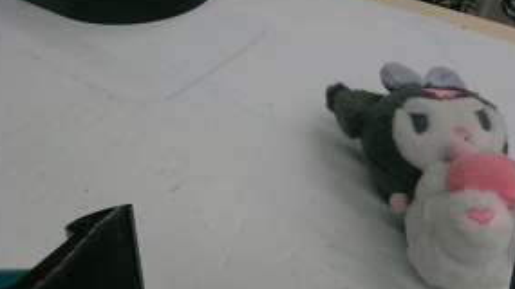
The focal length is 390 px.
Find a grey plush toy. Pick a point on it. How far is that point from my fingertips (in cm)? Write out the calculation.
Where the fingertips would meet: pixel (314, 226), depth: about 11.2 cm
Grey plush toy: pixel (430, 118), depth: about 16.5 cm
Forward = object depth - fingertip depth = 16.5 - 11.2 = 5.3 cm
Right of the fingertips: about 5.3 cm
Down from the fingertips: about -4.3 cm
Total distance = sqrt(forward^2 + right^2 + down^2) = sqrt(5.3^2 + 5.3^2 + (-4.3)^2) = 8.6 cm
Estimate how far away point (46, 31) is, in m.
0.30
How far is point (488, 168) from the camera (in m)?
0.14
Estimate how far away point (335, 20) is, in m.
0.33
